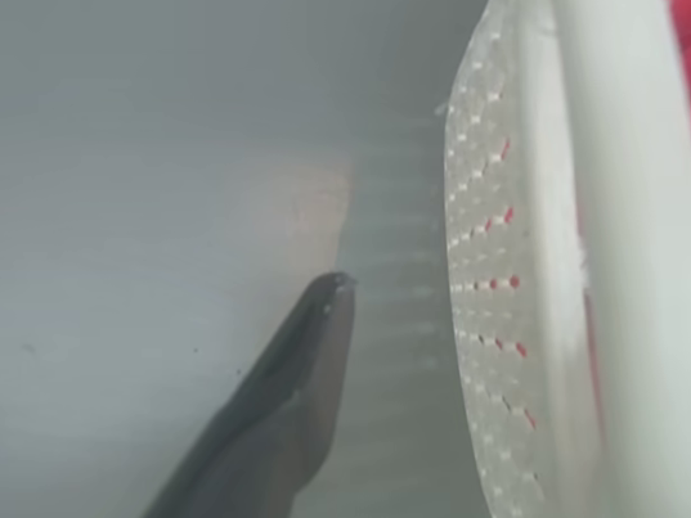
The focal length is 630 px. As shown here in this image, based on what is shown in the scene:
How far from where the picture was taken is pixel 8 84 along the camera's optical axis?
0.687 ft

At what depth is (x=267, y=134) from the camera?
0.211 meters

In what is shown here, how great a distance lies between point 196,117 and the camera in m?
0.211

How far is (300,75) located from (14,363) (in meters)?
0.119

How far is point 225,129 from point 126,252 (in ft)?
0.156

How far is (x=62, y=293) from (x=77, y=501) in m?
0.059

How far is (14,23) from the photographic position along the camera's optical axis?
8.31 inches

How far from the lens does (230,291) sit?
203 millimetres

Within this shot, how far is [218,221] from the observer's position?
0.206 m

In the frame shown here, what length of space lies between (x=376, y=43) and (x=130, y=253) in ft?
0.336

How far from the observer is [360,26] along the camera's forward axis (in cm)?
21.6

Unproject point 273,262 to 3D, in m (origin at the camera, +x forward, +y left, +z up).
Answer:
(0.203, 0.021, -0.001)

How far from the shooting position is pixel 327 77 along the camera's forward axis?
21.4 cm

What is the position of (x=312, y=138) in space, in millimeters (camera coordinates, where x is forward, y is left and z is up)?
(210, 10, 39)

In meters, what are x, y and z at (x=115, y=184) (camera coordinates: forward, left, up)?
(0.208, 0.067, 0.023)

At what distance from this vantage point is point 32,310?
20.2 centimetres
